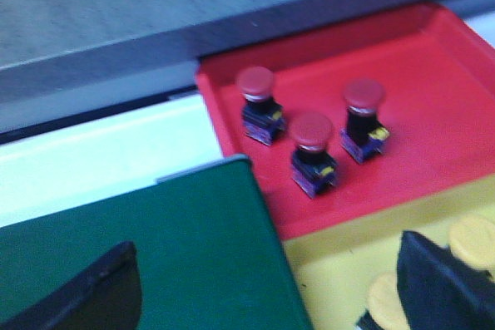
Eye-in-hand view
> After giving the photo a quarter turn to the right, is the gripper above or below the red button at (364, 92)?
Above
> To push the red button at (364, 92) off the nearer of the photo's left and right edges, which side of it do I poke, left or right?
Left
